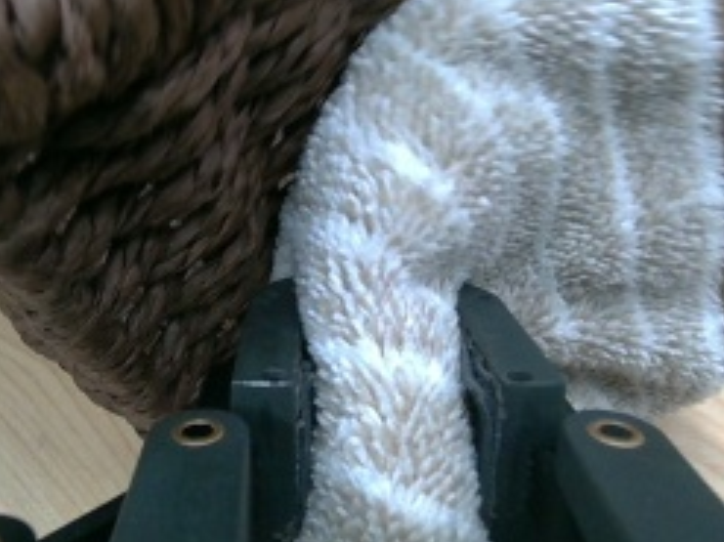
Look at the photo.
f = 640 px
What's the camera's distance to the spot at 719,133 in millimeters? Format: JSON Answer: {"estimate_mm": 97}
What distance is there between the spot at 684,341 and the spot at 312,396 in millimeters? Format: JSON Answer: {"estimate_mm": 65}
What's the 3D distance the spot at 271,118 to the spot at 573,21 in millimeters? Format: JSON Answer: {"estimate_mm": 47}
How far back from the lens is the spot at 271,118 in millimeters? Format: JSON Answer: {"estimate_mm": 103}
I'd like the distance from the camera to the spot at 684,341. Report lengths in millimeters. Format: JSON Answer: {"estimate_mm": 109}
